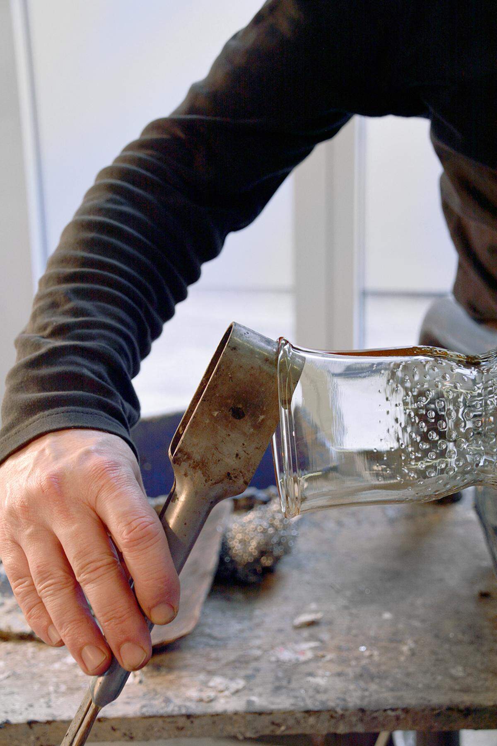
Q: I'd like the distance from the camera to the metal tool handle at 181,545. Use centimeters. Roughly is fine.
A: About 66 centimeters from the camera.
